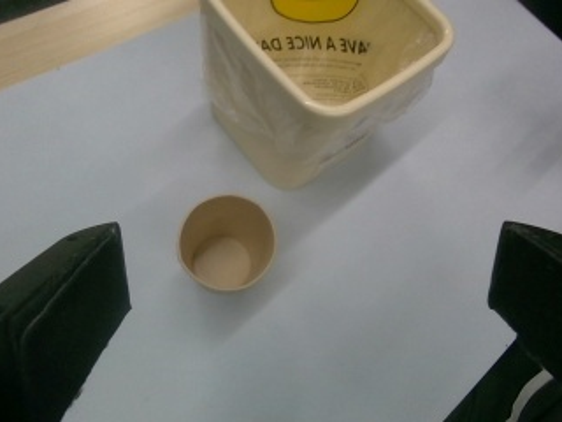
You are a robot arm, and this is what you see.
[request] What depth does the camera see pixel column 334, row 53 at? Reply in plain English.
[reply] 395 mm or so.
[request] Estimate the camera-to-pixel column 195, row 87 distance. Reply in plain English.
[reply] Maybe 410 mm.
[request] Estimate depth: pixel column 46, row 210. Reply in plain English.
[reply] Around 337 mm.
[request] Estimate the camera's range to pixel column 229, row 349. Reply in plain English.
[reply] 327 mm.
